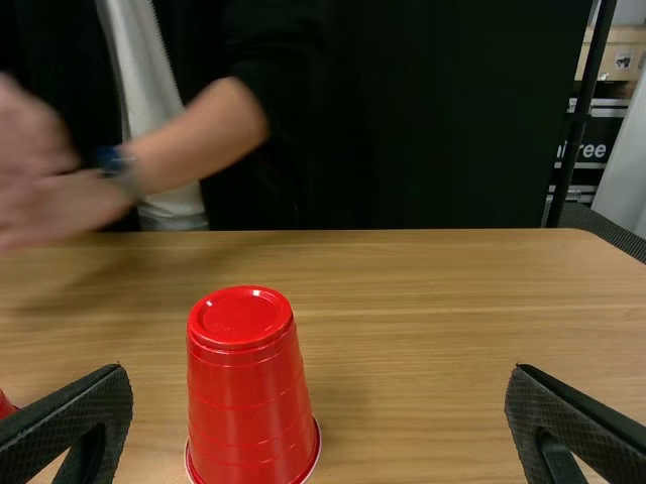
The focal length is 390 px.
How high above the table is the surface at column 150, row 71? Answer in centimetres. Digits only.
24.2
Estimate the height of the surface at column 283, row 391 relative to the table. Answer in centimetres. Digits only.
8.2
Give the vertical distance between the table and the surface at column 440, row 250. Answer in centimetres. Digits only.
0.0
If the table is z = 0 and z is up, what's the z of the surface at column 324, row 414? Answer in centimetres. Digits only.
0.0
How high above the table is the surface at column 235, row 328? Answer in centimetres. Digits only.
12.2
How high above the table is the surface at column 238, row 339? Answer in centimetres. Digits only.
12.2
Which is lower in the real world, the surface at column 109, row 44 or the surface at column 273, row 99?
surface at column 273, row 99
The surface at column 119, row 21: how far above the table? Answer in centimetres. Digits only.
30.3
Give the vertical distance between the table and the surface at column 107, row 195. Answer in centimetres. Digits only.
12.5
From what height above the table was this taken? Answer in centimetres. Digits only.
25.2
